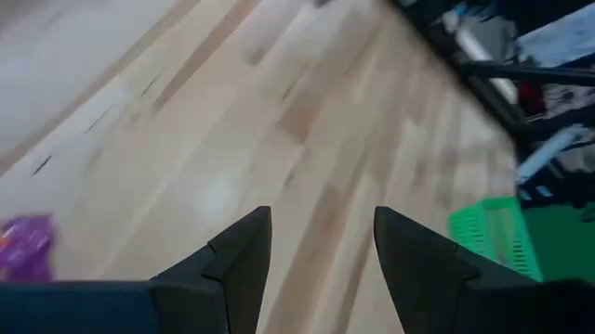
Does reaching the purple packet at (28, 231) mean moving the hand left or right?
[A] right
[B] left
[B] left
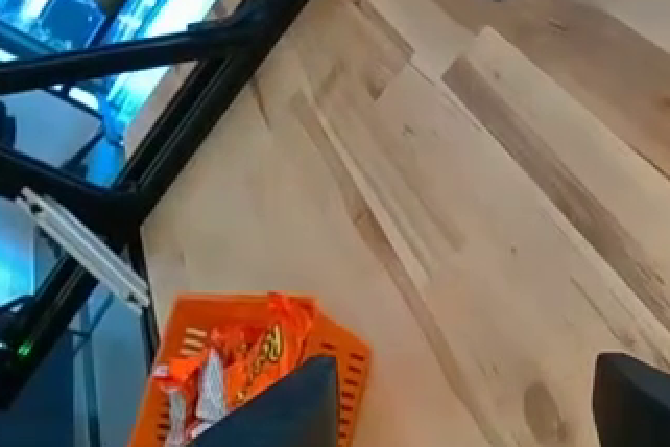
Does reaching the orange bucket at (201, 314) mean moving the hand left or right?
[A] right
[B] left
[B] left
